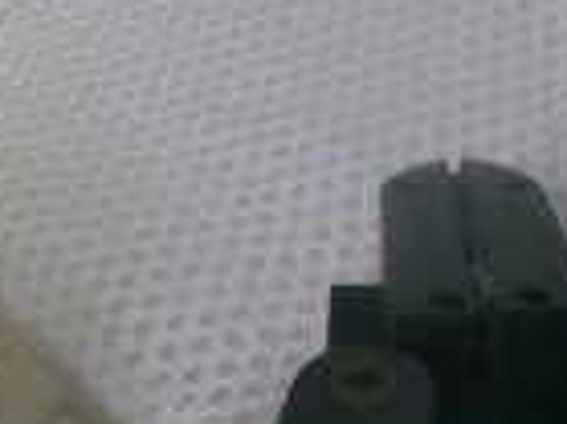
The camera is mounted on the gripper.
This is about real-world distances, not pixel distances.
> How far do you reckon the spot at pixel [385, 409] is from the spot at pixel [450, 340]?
Approximately 1.4 cm.
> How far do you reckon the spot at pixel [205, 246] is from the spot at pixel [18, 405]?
Approximately 3.7 cm.
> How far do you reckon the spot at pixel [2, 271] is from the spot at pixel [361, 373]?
Approximately 9.6 cm.
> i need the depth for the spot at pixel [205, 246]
Approximately 14.5 cm.
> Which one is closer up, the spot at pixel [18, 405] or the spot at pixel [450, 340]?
The spot at pixel [450, 340].
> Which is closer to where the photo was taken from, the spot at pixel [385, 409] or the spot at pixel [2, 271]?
The spot at pixel [385, 409].
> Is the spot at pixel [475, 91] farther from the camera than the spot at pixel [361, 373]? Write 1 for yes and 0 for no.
1
